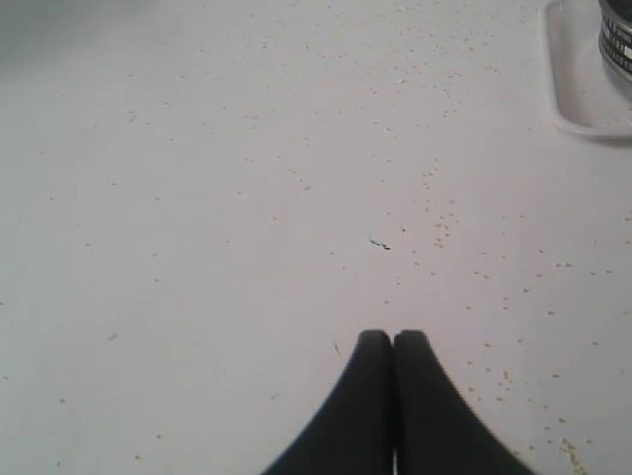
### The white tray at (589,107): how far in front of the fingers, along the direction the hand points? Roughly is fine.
About 30 centimetres.

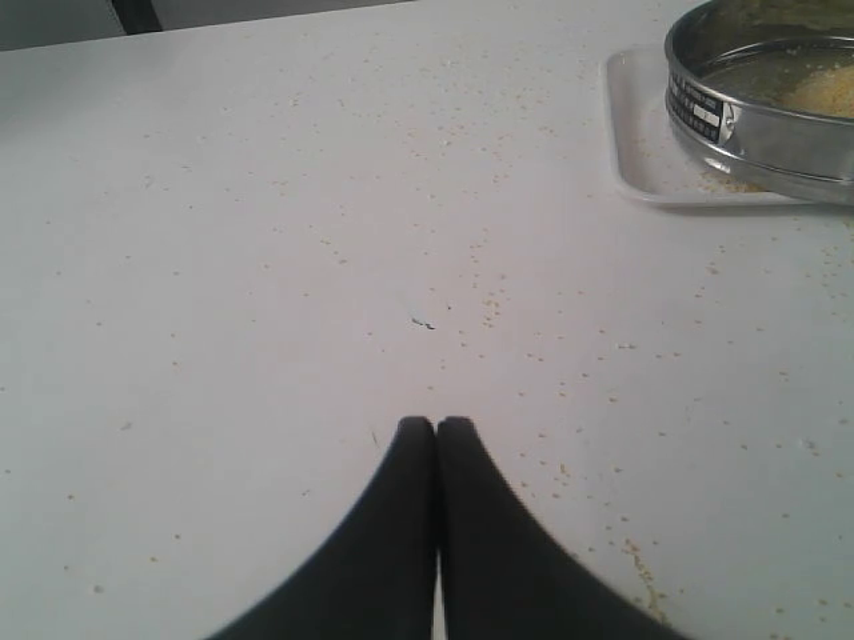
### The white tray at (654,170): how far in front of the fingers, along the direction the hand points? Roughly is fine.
About 30 centimetres.

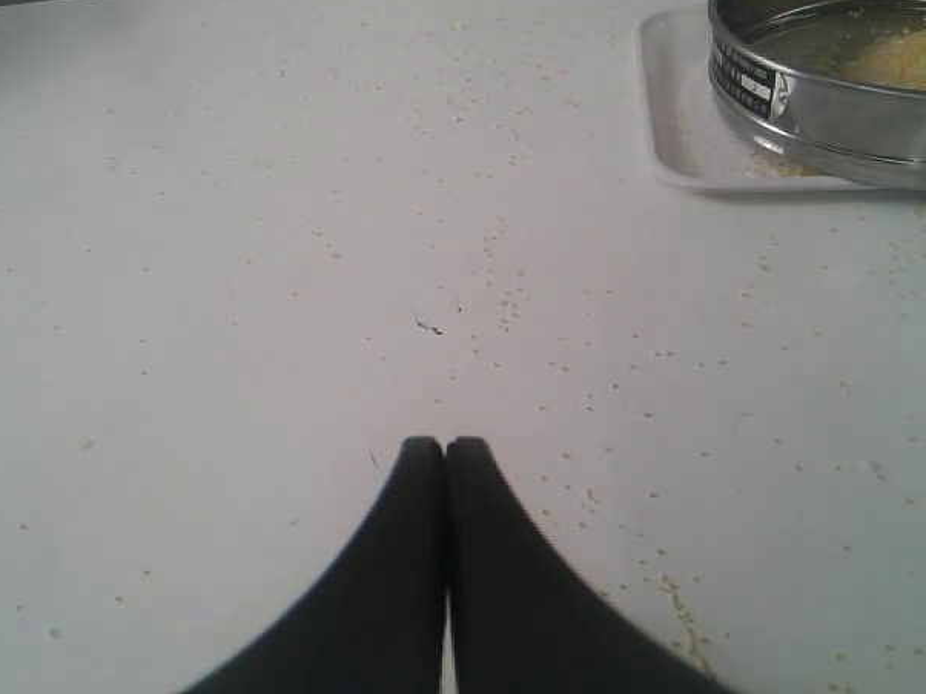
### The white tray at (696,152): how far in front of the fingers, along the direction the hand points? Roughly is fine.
About 30 centimetres.

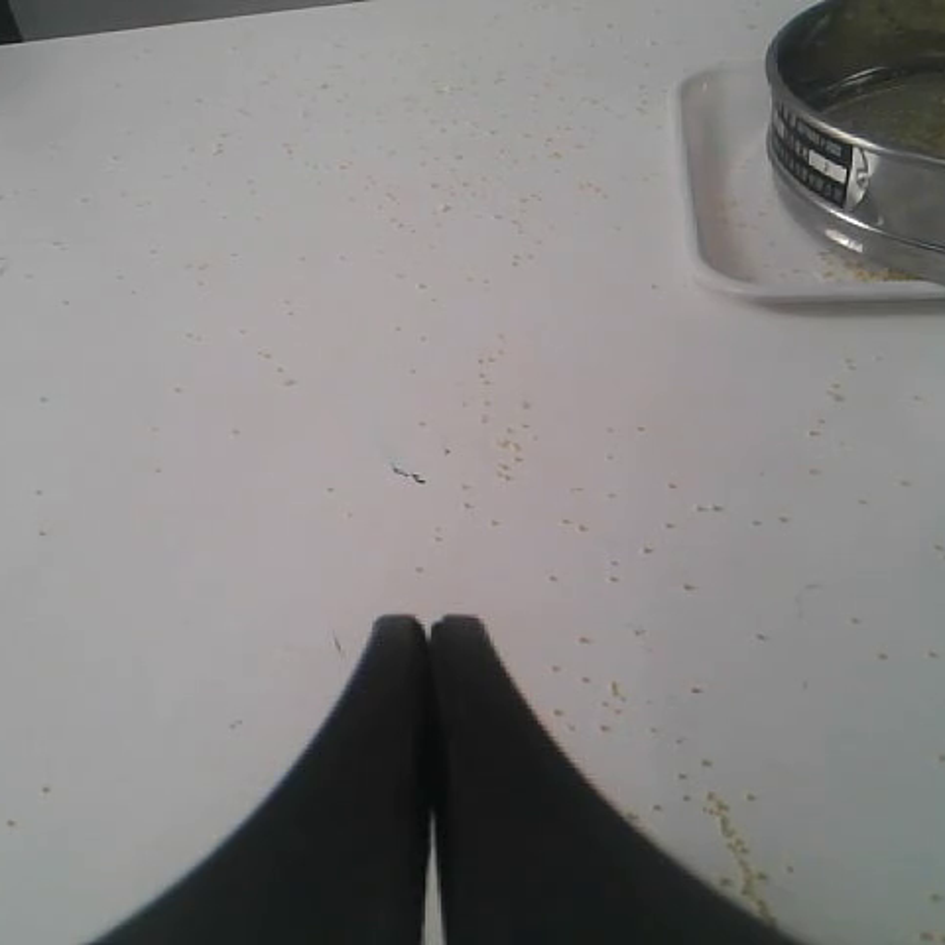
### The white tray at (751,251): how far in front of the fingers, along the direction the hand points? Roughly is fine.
About 30 centimetres.

